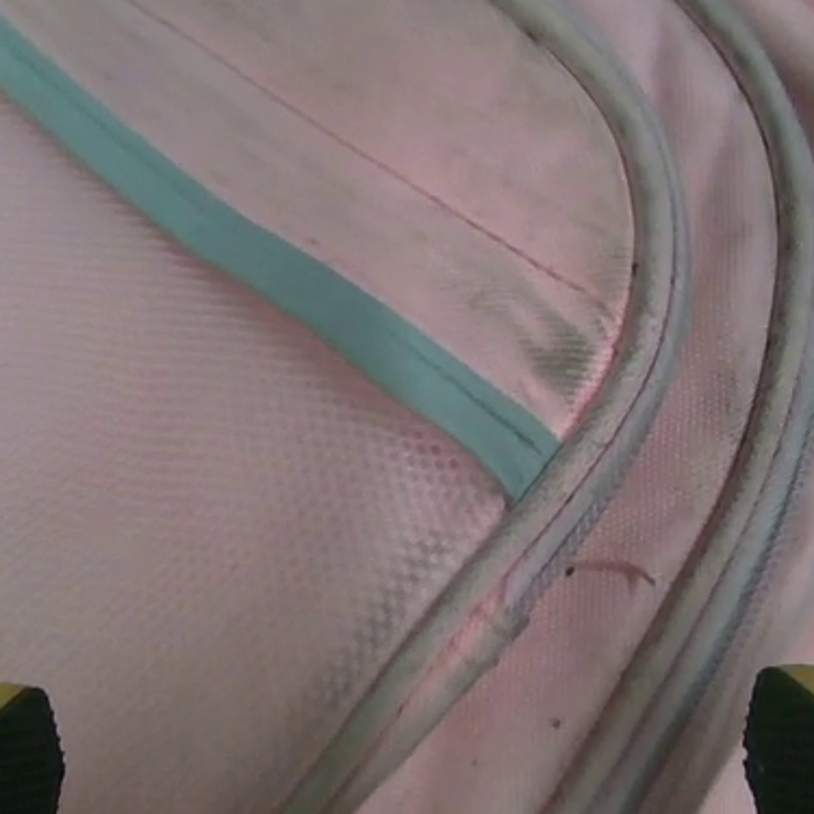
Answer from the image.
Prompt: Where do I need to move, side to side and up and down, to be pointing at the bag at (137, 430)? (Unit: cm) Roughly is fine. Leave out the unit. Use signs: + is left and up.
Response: [4, 1]

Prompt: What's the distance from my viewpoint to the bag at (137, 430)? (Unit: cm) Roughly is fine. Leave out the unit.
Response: 12

